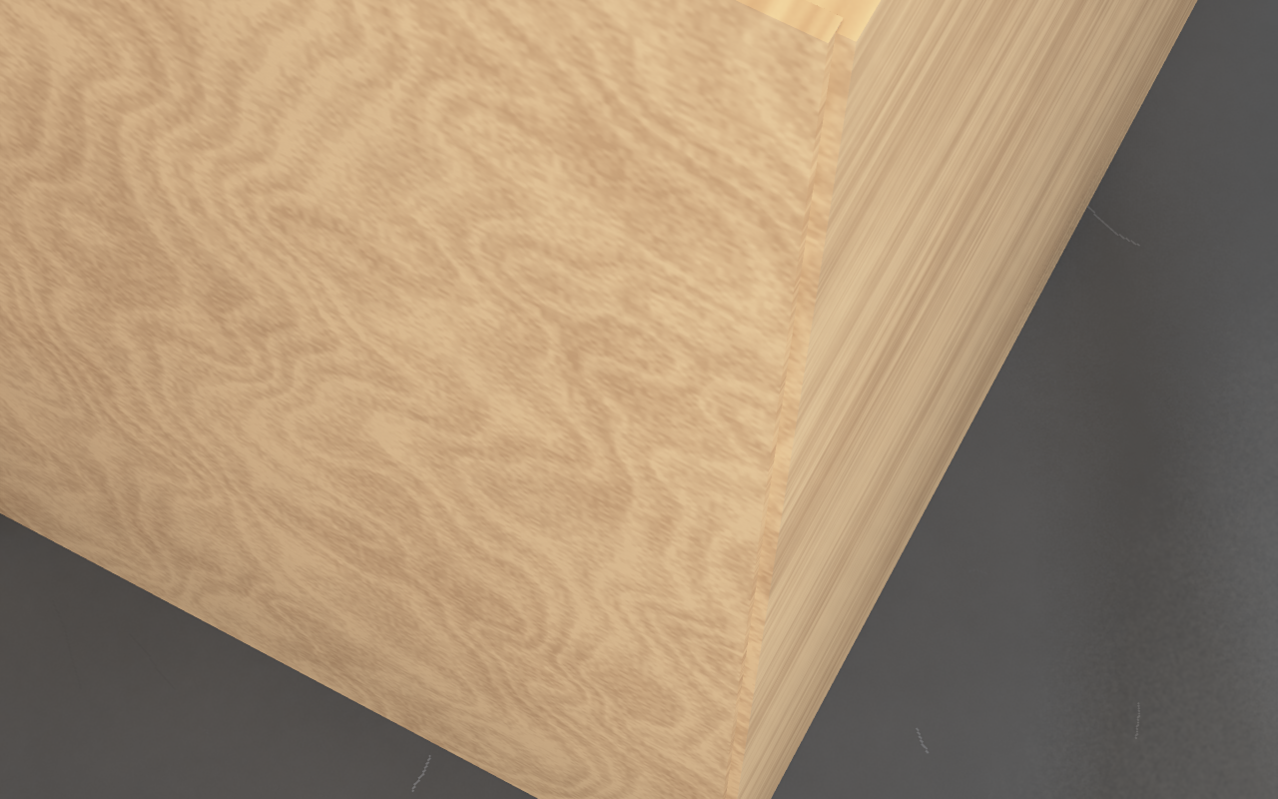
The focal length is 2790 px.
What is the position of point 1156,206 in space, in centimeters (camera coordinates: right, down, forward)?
(18.6, -6.9, 100.1)

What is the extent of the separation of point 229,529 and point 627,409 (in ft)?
0.874

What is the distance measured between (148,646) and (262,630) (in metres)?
0.049

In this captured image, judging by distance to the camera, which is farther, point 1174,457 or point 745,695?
point 1174,457

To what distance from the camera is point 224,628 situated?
92.8cm

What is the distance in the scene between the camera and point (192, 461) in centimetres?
78.0

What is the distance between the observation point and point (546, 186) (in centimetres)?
51.2

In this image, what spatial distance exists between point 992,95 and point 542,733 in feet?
1.007

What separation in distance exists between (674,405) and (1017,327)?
0.410 m

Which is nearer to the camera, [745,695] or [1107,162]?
[745,695]

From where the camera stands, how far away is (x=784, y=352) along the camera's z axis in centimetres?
52.1

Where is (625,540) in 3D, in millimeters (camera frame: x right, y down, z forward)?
(-3, 33, 655)

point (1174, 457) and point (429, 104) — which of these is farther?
point (1174, 457)

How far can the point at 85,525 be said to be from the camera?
90.4 cm

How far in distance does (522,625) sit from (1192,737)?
0.906 feet

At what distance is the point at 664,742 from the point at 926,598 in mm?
184

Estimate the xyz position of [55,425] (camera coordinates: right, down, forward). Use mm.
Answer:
(-172, 8, 819)

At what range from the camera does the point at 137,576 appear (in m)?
0.927

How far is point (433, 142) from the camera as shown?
1.707ft

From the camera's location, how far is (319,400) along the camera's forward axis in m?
0.680

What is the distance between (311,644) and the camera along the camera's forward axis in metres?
0.888

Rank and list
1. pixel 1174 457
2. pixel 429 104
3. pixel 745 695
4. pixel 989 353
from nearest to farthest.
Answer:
pixel 429 104, pixel 745 695, pixel 989 353, pixel 1174 457

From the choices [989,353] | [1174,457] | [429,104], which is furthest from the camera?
[1174,457]
